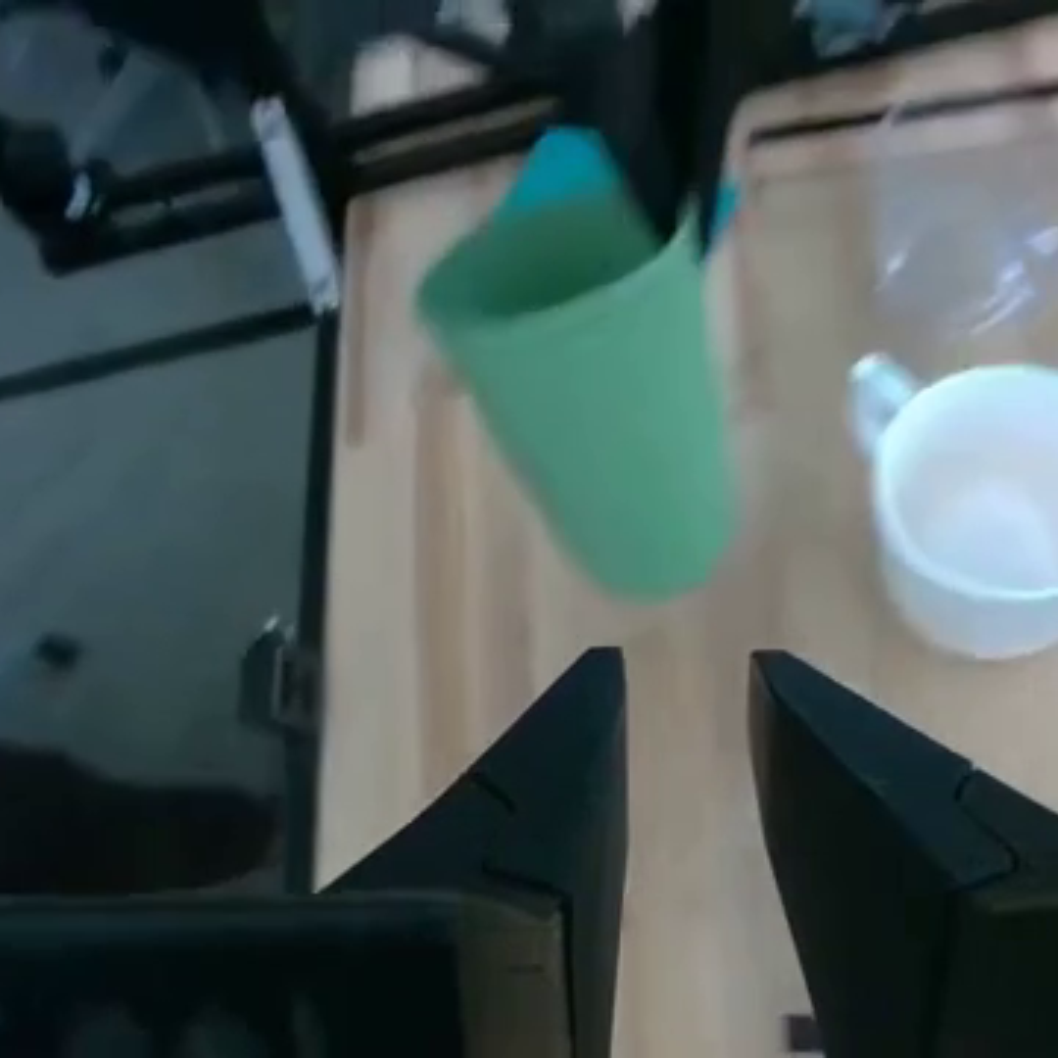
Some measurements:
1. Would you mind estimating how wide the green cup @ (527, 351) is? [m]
0.069
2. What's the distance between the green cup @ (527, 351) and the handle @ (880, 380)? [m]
0.177
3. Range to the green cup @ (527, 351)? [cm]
24.8
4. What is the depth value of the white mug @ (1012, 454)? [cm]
34.3
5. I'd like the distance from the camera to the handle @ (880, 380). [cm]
37.2
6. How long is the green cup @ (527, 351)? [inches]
5.0
